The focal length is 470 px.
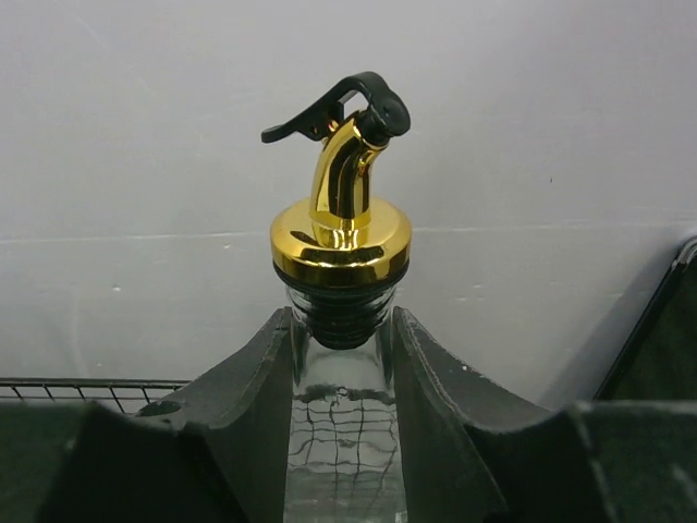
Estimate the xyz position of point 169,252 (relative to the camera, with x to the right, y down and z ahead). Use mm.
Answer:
(-104, -5, 274)

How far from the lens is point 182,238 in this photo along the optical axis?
0.878ft

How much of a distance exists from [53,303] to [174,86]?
0.17 metres

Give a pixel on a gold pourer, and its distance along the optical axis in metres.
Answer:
(340, 234), 0.113 metres

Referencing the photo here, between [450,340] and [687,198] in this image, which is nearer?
[687,198]

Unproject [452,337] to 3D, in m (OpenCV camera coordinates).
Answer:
(0.078, 0.057, 0.351)

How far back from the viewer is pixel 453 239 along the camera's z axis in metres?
0.29

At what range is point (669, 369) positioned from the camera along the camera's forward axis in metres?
0.32

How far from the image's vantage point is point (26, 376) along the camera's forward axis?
333 mm

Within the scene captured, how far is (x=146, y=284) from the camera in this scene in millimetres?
288

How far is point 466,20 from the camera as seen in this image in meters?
0.21

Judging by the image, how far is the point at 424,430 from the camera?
0.09 m

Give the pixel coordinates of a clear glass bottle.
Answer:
(341,435)

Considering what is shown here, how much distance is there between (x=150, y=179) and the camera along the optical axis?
24.2 centimetres

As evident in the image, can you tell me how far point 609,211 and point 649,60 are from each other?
0.09 meters

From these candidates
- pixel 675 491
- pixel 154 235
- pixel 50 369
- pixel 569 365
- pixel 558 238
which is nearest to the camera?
pixel 675 491

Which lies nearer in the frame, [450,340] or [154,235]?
[154,235]

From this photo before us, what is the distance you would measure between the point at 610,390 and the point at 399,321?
0.29m

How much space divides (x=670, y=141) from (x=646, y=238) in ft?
0.23
